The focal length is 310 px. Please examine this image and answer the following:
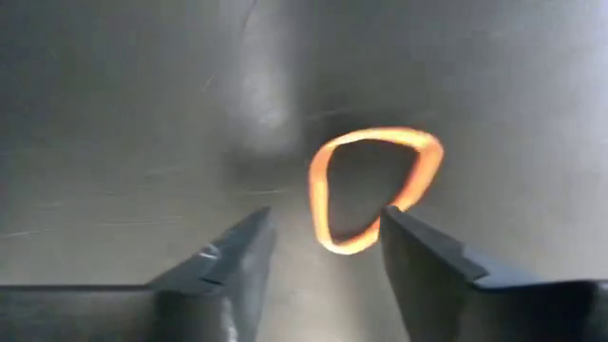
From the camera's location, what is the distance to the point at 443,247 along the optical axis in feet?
0.242

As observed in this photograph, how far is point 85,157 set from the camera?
16.4 centimetres

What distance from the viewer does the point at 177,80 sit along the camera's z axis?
0.511ft

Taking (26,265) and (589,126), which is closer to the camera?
(589,126)

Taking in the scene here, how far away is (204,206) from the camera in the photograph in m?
0.164

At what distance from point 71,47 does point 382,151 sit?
166 mm

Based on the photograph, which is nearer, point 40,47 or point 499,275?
point 499,275

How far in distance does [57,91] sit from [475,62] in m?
0.211

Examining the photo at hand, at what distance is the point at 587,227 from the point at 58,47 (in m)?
0.286

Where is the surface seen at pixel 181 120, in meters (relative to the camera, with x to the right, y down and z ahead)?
(-0.062, -0.025, 0.158)

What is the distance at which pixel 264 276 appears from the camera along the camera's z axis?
9.4 centimetres

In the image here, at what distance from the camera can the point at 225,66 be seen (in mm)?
154

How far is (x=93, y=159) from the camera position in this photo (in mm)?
164

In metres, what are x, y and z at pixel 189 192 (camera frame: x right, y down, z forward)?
(-0.060, 0.012, 0.164)

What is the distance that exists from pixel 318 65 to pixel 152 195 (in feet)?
0.361

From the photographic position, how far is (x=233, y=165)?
0.527 ft

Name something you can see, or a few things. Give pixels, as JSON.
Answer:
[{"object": "orange rubber band", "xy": [373, 188]}]
